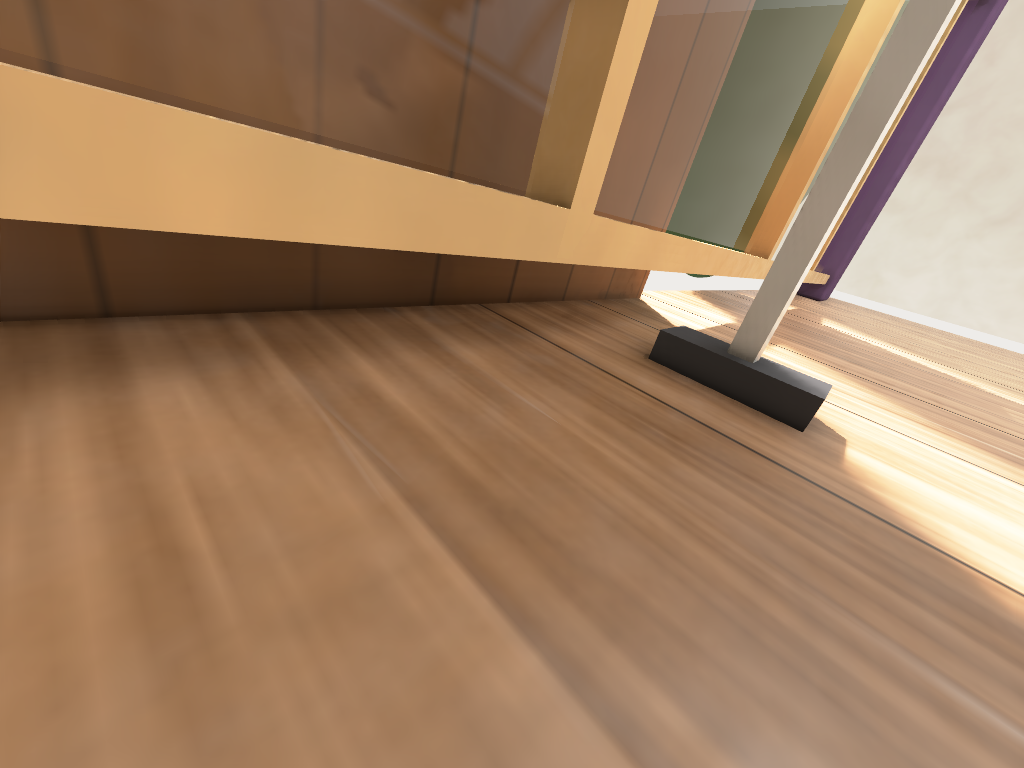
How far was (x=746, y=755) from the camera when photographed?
5.23 inches

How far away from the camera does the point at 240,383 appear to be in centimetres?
25.0

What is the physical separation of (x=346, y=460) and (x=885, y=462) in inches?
19.36

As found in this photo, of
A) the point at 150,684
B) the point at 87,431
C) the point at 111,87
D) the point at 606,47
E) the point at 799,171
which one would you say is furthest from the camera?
the point at 799,171

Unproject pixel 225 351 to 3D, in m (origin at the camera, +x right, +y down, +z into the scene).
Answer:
(-0.205, -0.023, 0.280)

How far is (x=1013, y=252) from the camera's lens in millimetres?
3793

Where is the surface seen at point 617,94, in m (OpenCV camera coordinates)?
(0.092, -0.253, 0.342)

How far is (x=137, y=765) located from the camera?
0.099m

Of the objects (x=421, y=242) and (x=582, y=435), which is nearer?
(x=421, y=242)

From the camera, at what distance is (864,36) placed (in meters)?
0.815

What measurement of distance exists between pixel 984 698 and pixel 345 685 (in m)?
0.272

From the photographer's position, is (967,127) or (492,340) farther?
(967,127)

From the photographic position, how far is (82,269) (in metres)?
0.262

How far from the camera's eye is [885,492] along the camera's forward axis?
32.9cm

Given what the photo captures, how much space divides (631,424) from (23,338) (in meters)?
0.413

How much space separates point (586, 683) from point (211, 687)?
0.393 ft

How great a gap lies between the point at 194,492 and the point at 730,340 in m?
0.783

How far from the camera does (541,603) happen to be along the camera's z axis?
0.540 ft

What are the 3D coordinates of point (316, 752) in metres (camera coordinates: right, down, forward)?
(-0.054, 0.102, 0.109)

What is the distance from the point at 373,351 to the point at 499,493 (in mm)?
185

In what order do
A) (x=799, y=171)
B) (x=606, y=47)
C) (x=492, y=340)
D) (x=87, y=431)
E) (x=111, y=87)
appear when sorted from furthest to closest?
(x=799, y=171) > (x=492, y=340) > (x=606, y=47) > (x=111, y=87) > (x=87, y=431)

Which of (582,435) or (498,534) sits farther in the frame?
(582,435)

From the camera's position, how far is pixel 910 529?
28.7 cm
